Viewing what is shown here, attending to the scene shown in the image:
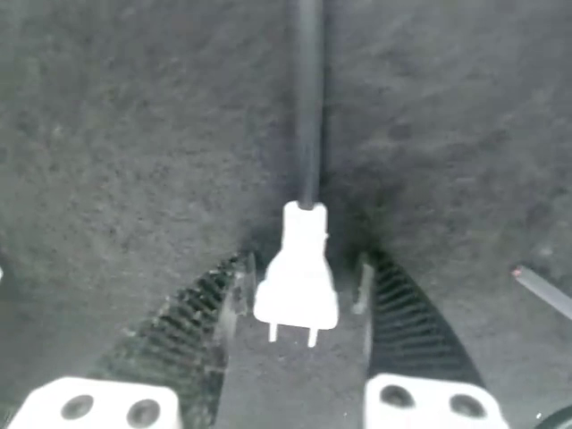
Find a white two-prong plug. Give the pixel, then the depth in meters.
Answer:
[298,290], 0.110 meters

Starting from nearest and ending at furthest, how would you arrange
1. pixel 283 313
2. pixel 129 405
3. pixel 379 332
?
pixel 129 405 → pixel 379 332 → pixel 283 313

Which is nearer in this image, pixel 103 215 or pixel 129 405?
pixel 129 405

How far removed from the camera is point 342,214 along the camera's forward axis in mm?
103

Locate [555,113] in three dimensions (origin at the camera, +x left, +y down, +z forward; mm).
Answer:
(-53, -20, 82)

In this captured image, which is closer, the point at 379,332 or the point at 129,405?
the point at 129,405

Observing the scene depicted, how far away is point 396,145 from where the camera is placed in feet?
0.291

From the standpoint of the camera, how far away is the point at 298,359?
15.3cm

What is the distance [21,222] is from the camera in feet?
0.363

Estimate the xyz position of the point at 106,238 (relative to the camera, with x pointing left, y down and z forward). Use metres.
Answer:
(0.053, 0.007, 0.113)

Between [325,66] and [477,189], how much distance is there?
47 millimetres

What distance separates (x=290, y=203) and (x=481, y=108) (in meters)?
0.047

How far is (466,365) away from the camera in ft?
0.275

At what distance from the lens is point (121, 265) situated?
12.1 centimetres

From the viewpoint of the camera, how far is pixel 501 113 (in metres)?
0.082

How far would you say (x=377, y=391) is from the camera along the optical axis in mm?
75

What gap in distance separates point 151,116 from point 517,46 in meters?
0.074

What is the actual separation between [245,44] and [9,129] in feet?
0.192
